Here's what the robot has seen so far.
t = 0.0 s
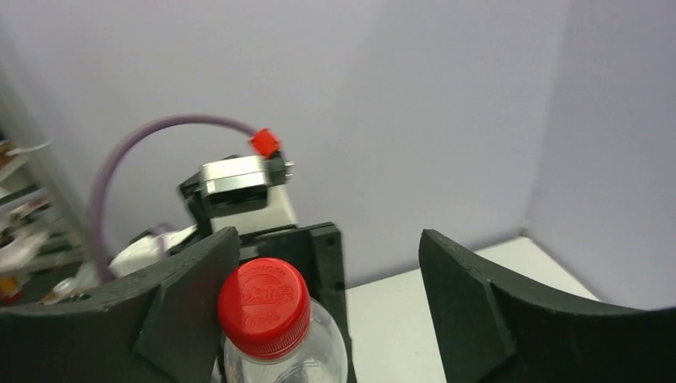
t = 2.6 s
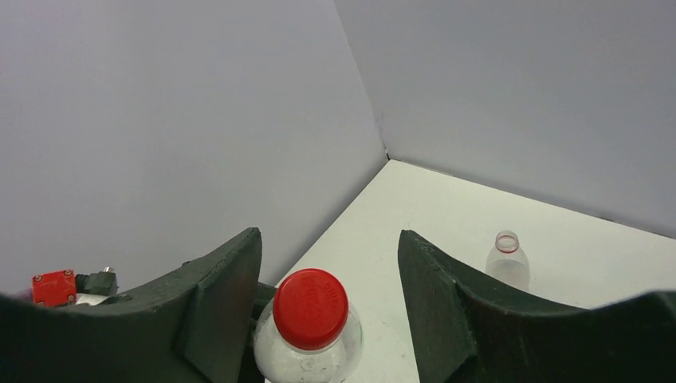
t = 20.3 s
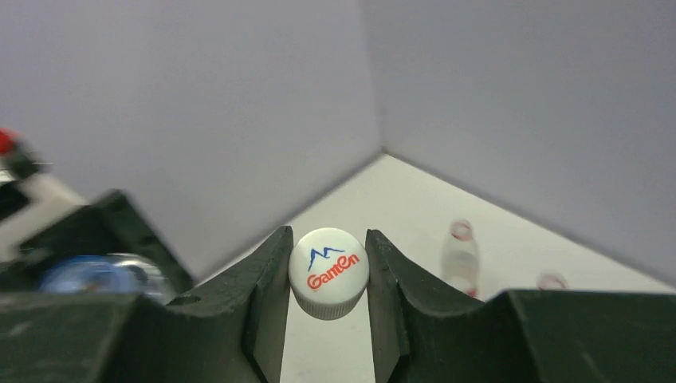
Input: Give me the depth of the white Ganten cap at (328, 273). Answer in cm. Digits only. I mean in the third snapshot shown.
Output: 12.1
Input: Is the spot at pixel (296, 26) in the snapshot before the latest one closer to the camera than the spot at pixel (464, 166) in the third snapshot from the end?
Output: Yes.
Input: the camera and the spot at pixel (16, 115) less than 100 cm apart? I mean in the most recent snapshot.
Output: Yes.
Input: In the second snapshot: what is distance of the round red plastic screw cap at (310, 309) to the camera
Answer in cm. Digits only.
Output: 14.0
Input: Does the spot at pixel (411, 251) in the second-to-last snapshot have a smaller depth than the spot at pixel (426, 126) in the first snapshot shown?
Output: Yes.
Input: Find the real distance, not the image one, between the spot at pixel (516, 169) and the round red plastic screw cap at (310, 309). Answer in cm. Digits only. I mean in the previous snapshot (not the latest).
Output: 76.3
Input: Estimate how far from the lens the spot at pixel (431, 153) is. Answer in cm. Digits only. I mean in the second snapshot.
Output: 92.5
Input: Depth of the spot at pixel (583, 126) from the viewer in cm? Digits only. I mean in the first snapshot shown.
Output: 73.1
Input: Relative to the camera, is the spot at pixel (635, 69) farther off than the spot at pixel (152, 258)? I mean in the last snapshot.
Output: Yes.
